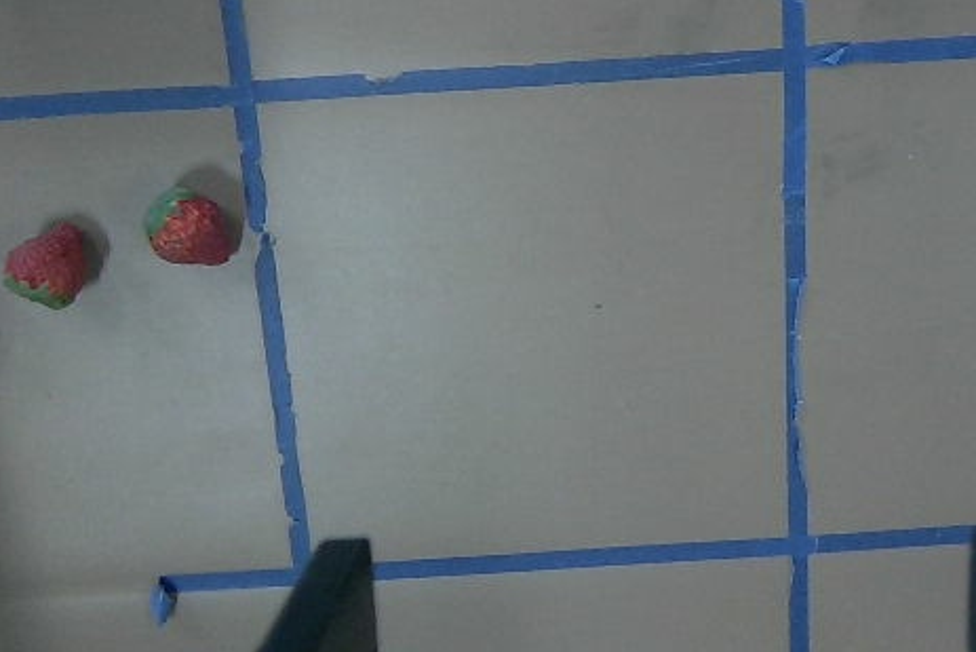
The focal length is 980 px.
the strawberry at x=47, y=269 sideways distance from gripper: left 9.6 in
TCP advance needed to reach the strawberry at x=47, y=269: 9.9 in
